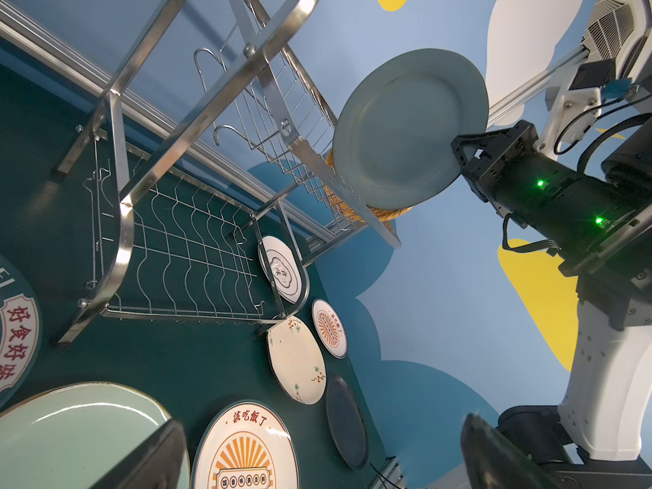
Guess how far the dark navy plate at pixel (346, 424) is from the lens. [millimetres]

615 mm

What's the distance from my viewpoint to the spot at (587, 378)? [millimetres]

297 mm

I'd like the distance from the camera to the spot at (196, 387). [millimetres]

372 mm

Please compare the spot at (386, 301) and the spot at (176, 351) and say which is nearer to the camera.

the spot at (176, 351)

